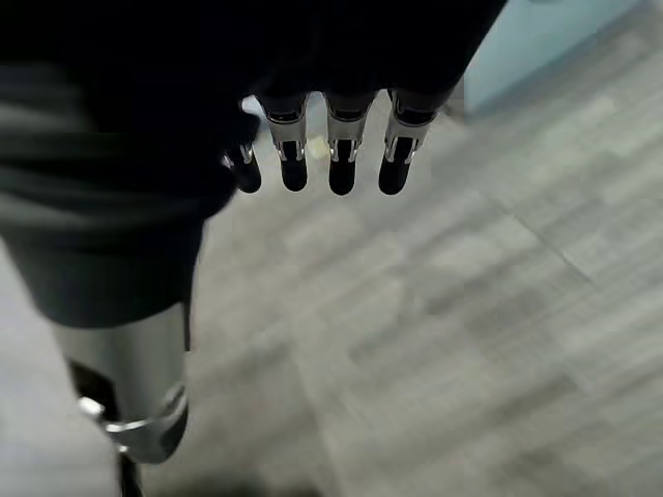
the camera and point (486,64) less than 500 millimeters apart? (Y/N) N
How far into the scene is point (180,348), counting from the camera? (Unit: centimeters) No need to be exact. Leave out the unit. 9
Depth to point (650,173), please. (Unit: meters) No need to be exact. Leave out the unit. 0.58
